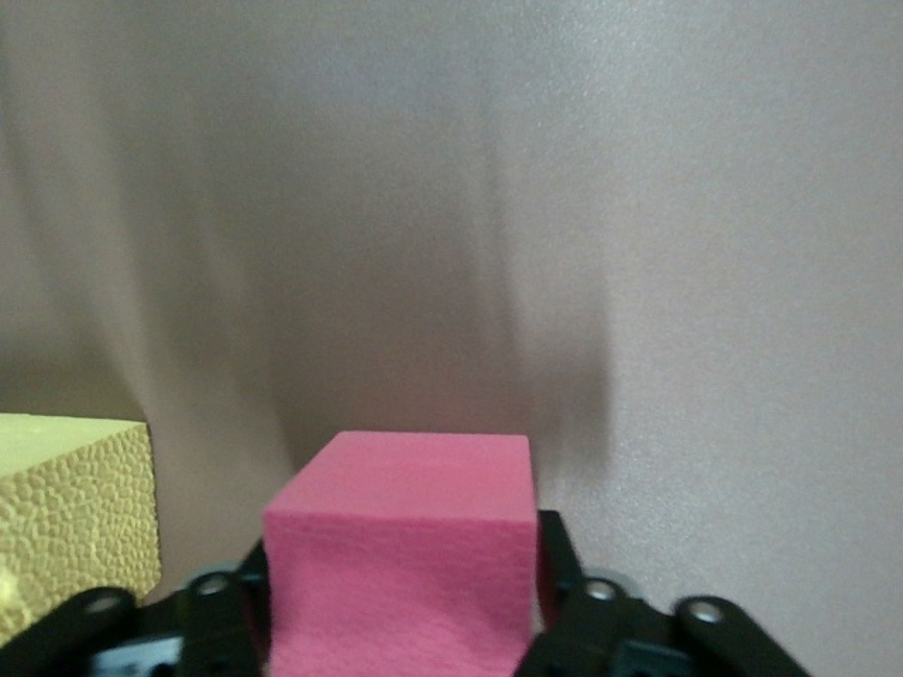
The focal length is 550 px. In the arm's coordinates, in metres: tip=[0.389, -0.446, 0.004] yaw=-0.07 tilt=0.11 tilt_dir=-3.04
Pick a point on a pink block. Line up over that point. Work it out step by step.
Pink block: at (400, 539)
Going straight down, the gripper lands at: (421, 551)
Error right in the image ≈ 0.005 m (measured parallel to the ground, though from here the point appears left of the landing spot)
Error up in the image ≈ 0.028 m
Image right, in the arm's axes = (cos(yaw), sin(yaw)) = (cos(-0.07), sin(-0.07)) = (0.998, -0.070)
Image up, in the arm's axes = (-sin(yaw), cos(yaw)) = (0.070, 0.998)
Move = error right × image right + error up × image up = 0.005 × (0.998, -0.070) + 0.028 × (0.070, 0.998) = (0.007, 0.028) m
New position = tip + move = (0.389, -0.446) + (0.007, 0.028) = (0.396, -0.418) m
Length of the move = √(0.007² + 0.028²) = 0.029 m
Lined up to begin with (within 0.02 m)? 0.029 ≥ 0.02, so no
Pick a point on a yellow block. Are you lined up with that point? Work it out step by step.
Yellow block: at (76, 476)
Going straight down, the gripper lands at: (421, 551)
Error right in the image ≈ -0.095 m
Error up in the image ≈ 0.028 m
Image right, in the arm's axes = (cos(yaw), sin(yaw)) = (cos(-0.07), sin(-0.07)) = (0.998, -0.070)
Image up, in the arm's axes = (-sin(yaw), cos(yaw)) = (0.070, 0.998)
Move = error right × image right + error up × image up = -0.095 × (0.998, -0.070) + 0.028 × (0.070, 0.998) = (-0.093, 0.035) m
New position = tip + move = (0.389, -0.446) + (-0.093, 0.035) = (0.296, -0.411) m
Length of the move = √((-0.093)² + 0.035²) = 0.099 m
Lined up (within 0.02 m)? 0.099 ≥ 0.02, so no
